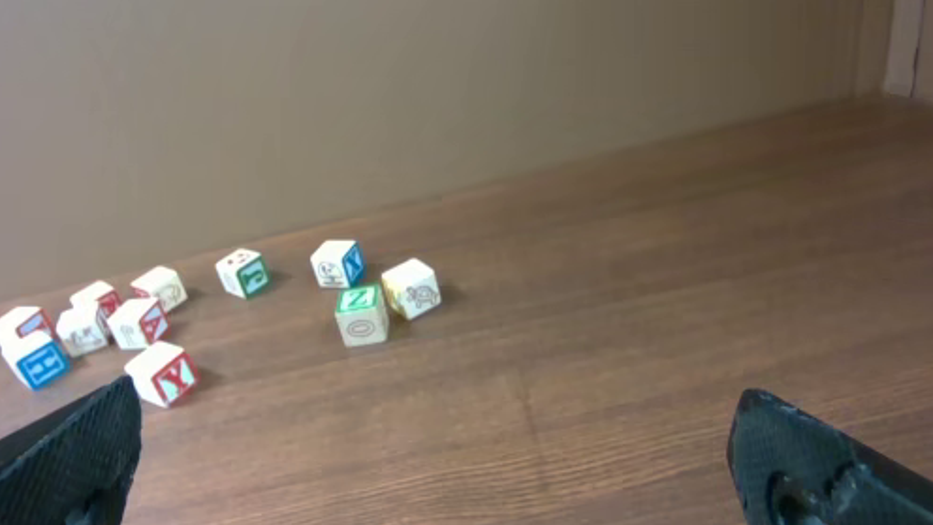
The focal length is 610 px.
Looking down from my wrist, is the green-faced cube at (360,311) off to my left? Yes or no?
yes
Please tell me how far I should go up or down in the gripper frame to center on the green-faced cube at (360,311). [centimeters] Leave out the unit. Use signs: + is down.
17.9
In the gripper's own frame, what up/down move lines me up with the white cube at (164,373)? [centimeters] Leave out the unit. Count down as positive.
21.3
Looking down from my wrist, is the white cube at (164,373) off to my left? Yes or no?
yes
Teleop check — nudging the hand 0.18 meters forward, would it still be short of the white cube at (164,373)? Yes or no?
yes
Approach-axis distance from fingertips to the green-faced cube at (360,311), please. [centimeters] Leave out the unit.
28.0
